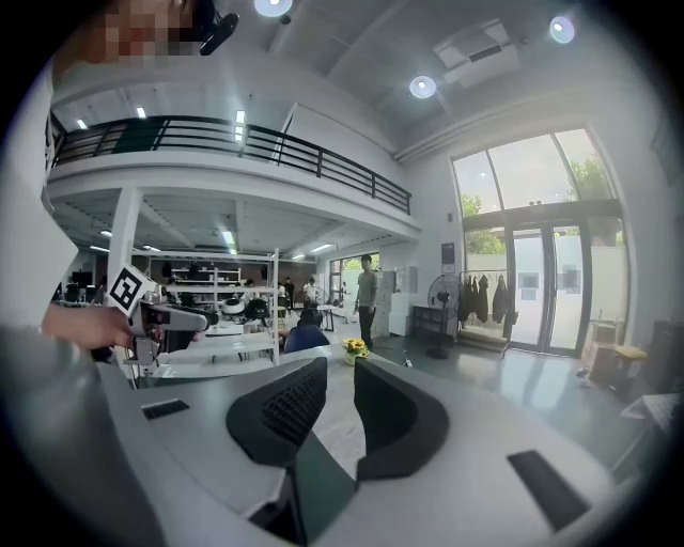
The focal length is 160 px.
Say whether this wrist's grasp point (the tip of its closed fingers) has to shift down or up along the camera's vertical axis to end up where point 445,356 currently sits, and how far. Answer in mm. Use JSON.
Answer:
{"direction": "down", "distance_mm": 1314}

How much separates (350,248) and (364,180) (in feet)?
9.269

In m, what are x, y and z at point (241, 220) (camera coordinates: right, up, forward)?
(-2.060, 1.186, 2.886)

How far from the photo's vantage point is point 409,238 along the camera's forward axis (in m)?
3.767

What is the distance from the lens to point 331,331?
475.3 cm

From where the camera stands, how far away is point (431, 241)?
355.8 cm

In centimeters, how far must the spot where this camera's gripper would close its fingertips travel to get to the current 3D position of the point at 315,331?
160.5

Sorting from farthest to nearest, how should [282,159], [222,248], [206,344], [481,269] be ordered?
[222,248], [481,269], [282,159], [206,344]

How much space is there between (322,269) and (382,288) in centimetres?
255.7

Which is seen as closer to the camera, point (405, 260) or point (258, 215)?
point (258, 215)

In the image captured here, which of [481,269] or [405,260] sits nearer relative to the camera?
[481,269]

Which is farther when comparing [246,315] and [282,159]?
[282,159]

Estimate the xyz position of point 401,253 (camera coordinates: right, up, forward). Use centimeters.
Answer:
(167.8, 68.3, 429.5)

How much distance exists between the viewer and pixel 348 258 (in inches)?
229.79

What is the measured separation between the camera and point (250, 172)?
170.2 cm

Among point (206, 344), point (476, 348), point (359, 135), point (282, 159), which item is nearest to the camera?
point (206, 344)

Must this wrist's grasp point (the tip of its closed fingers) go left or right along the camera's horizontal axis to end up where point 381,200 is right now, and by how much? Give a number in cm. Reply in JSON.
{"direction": "right", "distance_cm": 92.6}

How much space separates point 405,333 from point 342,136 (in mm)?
4801

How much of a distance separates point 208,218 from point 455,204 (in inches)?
218.97

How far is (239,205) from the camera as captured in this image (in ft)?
7.627

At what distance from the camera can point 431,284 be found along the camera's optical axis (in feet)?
11.639

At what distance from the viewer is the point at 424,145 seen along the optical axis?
121.70 inches

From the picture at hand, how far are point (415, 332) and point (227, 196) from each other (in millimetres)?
4529

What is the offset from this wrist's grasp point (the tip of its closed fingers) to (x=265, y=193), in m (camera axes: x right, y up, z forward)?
(-1.023, 1.203, 1.815)

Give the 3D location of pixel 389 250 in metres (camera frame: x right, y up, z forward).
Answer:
(1.439, 0.824, 4.628)

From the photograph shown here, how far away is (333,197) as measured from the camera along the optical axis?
2488mm

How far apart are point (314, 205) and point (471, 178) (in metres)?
3.727
